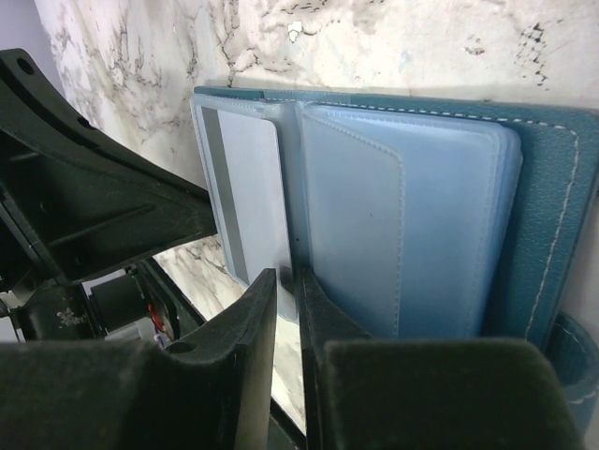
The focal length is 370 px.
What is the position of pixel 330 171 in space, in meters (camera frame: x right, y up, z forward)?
(0.009, 0.017, 0.111)

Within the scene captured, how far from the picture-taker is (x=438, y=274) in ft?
0.287

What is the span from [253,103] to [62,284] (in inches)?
5.11

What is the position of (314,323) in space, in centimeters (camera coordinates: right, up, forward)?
(0.3, -2.3, 8.7)

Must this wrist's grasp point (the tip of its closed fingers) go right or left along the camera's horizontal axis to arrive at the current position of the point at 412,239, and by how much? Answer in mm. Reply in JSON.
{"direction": "right", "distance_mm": 33}

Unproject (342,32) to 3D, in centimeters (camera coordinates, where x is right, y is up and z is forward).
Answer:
(1.1, 5.4, 10.1)

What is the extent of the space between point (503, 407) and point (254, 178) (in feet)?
0.395

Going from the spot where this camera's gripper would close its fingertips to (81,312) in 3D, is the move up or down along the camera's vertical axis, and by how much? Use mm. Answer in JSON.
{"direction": "down", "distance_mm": 78}

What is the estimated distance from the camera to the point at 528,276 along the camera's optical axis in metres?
0.074

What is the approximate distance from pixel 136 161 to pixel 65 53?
1.253 feet

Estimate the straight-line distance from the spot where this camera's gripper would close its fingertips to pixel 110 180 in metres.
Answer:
0.092

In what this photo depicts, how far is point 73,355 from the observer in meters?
0.033

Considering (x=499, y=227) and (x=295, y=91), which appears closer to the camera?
(x=499, y=227)

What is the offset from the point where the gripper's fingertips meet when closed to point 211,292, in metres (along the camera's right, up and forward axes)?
(-0.063, -0.030, 0.130)

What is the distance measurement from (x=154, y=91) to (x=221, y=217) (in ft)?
0.380

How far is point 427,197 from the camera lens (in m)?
0.084

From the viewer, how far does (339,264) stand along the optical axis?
121mm

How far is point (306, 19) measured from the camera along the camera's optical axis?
0.360 ft

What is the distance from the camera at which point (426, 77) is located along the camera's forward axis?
0.086 meters

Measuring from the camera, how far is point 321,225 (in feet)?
0.406

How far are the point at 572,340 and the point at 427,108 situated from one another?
2.31 inches

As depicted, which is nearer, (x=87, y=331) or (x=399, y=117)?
(x=399, y=117)

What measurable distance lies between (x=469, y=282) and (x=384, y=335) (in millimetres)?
39

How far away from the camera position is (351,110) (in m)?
0.099

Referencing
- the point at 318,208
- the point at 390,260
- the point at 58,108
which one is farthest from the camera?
the point at 58,108

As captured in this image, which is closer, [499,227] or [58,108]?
[499,227]

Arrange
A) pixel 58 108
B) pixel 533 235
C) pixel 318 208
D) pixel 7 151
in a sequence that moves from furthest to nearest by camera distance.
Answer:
pixel 58 108 → pixel 7 151 → pixel 318 208 → pixel 533 235
